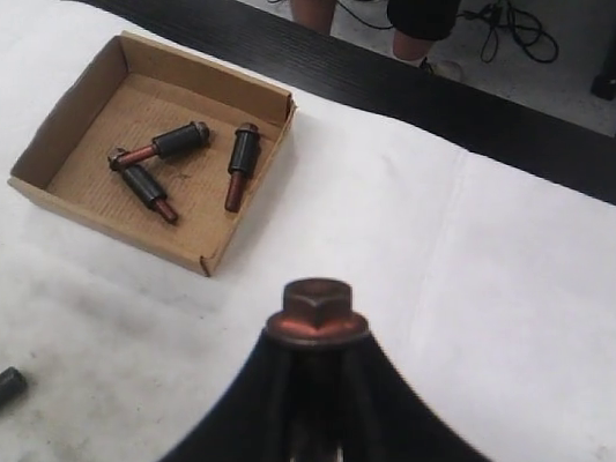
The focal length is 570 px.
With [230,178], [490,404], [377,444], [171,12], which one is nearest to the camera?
[377,444]

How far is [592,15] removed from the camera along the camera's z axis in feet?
4.82

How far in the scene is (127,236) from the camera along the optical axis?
0.39m

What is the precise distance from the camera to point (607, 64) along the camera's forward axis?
132.1 centimetres

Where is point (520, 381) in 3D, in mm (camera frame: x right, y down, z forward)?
(148, 105, 398)

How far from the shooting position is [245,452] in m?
0.07

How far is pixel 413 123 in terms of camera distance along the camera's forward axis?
0.48m

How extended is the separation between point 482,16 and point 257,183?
4.046 feet

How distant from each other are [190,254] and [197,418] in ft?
0.35

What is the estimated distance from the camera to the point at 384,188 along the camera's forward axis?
0.45 meters

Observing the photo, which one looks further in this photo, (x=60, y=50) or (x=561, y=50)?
(x=561, y=50)

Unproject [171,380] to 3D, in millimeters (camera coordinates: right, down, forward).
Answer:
(-92, 101, 389)

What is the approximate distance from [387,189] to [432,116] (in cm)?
8.5

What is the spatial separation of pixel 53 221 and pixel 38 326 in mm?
80

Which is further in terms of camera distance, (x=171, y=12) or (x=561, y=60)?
(x=561, y=60)

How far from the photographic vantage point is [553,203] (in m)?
0.45

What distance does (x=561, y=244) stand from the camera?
0.44 m

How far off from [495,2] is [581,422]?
1.33m

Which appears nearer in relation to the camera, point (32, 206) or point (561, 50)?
point (32, 206)

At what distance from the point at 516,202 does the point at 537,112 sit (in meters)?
0.10

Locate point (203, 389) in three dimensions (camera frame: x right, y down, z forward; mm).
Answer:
(-70, 107, 388)

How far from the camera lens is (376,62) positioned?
0.50 meters

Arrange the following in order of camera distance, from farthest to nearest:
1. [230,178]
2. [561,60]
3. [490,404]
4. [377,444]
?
[561,60] > [230,178] > [490,404] > [377,444]
